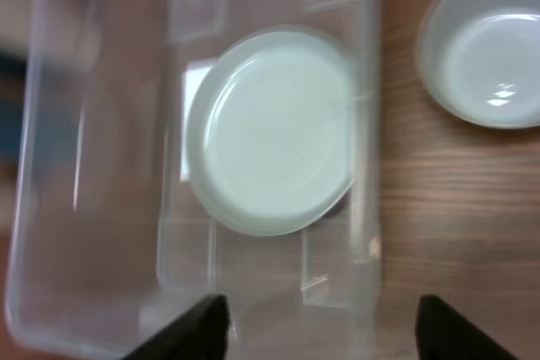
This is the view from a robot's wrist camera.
### how much left or right till im lined up with the container at pixel (123, 250)
(Unit: cm)
19.2 left

### How far should the end effector advance along its axis to be level with the container at pixel (123, 250) (cm)? Just the number.
20.8

